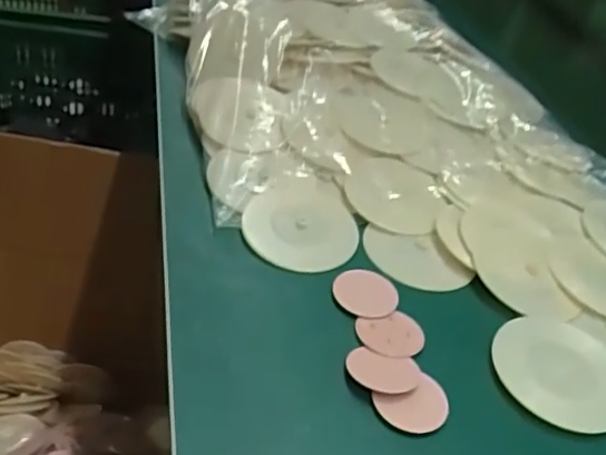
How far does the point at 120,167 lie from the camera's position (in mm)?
784

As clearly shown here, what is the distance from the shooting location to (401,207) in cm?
50.2

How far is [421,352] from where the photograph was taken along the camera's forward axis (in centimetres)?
40.0

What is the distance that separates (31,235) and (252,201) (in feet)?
1.779

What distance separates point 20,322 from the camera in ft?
3.367

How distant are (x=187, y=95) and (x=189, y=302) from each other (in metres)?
0.243

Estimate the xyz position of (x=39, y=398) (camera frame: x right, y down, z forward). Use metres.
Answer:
(-0.364, 0.236, 0.894)

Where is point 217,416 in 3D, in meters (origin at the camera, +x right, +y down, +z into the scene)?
(-0.047, 0.105, 0.360)

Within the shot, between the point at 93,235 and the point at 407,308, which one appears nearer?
the point at 407,308

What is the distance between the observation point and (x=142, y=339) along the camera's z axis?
41.02 inches

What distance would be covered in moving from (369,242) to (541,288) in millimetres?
126

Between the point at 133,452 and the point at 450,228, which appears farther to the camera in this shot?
the point at 133,452

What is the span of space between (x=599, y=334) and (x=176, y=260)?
293mm

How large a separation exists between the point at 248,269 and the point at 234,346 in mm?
70

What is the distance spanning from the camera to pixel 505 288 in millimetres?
449

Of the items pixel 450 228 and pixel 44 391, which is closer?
pixel 450 228

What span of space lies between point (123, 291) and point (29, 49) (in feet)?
2.407

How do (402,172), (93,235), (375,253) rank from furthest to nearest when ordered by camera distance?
(93,235) → (402,172) → (375,253)

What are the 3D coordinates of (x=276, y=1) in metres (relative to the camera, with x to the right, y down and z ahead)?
(-0.028, -0.238, 0.682)

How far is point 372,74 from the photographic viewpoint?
0.652 m

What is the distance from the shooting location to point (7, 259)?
940 millimetres

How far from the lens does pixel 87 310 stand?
1.003m

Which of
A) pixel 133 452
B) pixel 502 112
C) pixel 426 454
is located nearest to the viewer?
pixel 426 454
